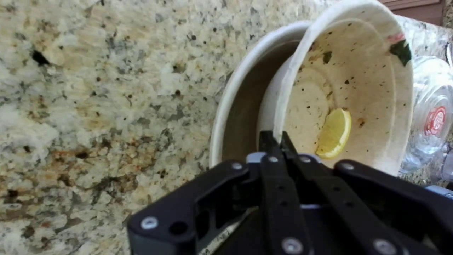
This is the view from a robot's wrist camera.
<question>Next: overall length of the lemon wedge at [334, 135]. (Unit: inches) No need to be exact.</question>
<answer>2 in</answer>
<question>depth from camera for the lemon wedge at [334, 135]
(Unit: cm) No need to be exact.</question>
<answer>28 cm</answer>
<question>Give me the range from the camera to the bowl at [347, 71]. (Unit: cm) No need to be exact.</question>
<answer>27 cm</answer>
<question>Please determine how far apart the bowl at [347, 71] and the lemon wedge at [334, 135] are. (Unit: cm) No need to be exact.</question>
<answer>7 cm</answer>
